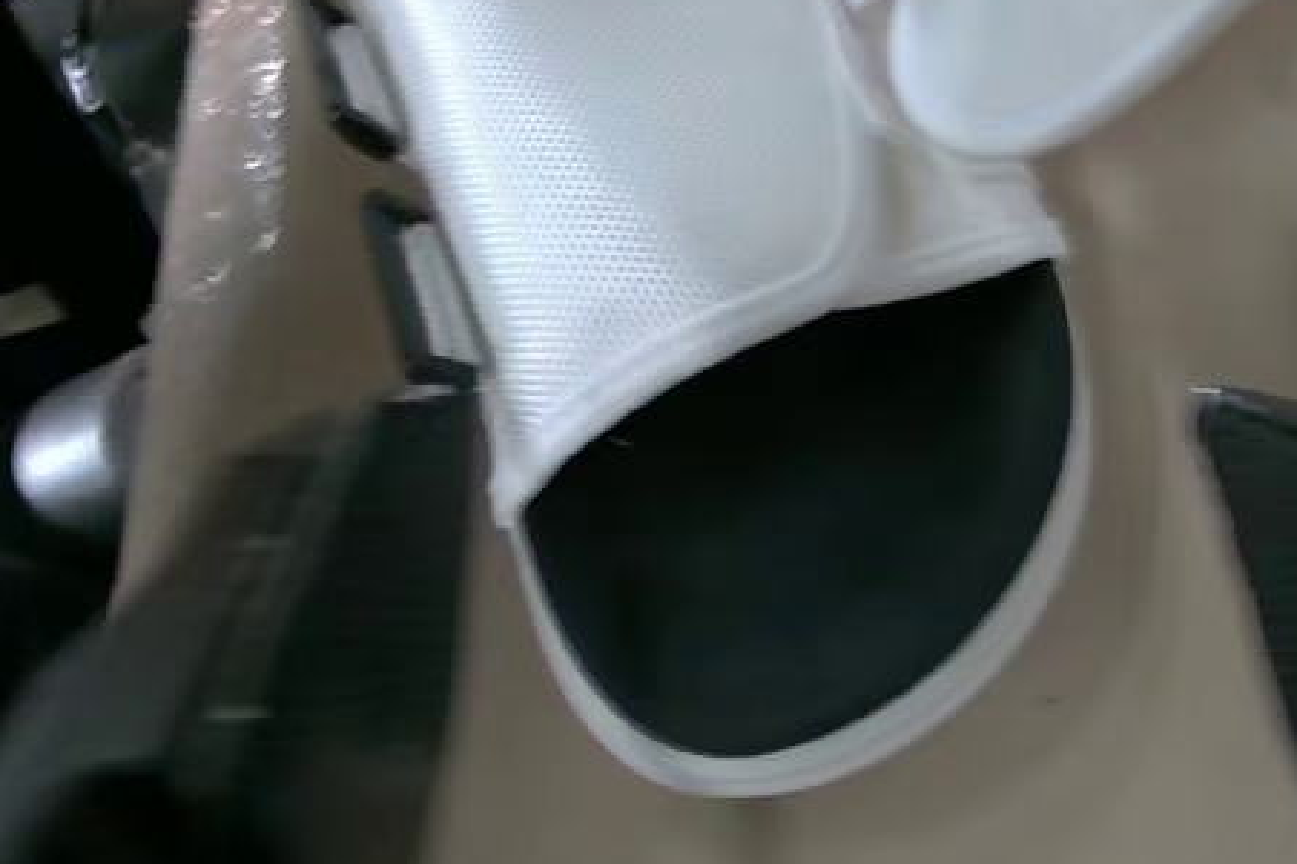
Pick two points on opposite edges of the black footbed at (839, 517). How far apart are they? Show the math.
Actual span ≈ 7.8 cm
Edge pixels: (568, 645), (1072, 409)
Apparent span = √((1072 - 568)² + (645 - 409)²) = 557 px
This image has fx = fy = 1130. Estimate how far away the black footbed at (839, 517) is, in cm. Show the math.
Distance = focal length · actual span / apparent span = 1130 · 7.8 / 557 = 15.8 cm
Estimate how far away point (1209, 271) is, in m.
0.173
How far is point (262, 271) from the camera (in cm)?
22.4
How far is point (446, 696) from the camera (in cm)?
8.8
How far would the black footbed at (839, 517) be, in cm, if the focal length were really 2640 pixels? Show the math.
Distance = focal length · actual span / apparent span = 2640 · 7.8 / 557 = 37.0 cm
